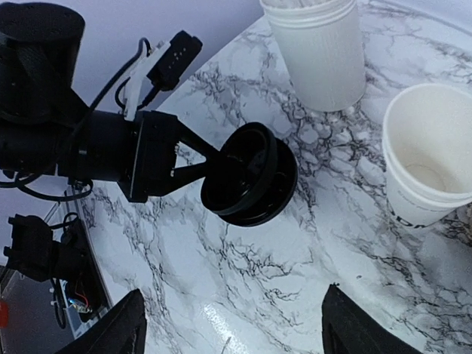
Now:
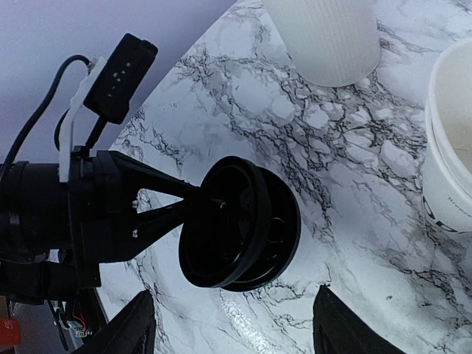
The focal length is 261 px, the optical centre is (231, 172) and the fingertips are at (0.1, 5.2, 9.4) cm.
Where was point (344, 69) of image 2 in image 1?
[335, 97]
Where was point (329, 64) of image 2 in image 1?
[323, 92]
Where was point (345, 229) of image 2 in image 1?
[326, 222]
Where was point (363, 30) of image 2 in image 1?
[351, 68]
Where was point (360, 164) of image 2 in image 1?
[340, 173]
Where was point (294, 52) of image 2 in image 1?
[296, 77]
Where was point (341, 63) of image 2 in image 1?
[332, 92]
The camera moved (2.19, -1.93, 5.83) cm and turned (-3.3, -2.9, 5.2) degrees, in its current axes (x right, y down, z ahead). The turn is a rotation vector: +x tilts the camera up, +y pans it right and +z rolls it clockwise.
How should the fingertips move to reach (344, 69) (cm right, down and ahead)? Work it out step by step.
Same point in image 1: (335, 97)
Lens distortion: too large to triangulate
Depth ≈ 22.4 cm
Right of the camera ≈ 11.1 cm
Down from the camera ≈ -10.1 cm
Offset = (right, down, depth) − fingertips = (11.1, -10.1, 22.4) − (0.1, 5.2, 9.4) = (11.0, -15.3, 13.0) cm
Would the fingertips close on that exact spot? no
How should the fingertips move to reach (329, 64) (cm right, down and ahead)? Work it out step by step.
Same point in image 1: (323, 92)
Lens distortion: too large to triangulate
Depth ≈ 22.3 cm
Right of the camera ≈ 9.4 cm
Down from the camera ≈ -10.4 cm
Offset = (right, down, depth) − fingertips = (9.4, -10.4, 22.3) − (0.1, 5.2, 9.4) = (9.3, -15.6, 12.9) cm
Would the fingertips close on that exact spot? no
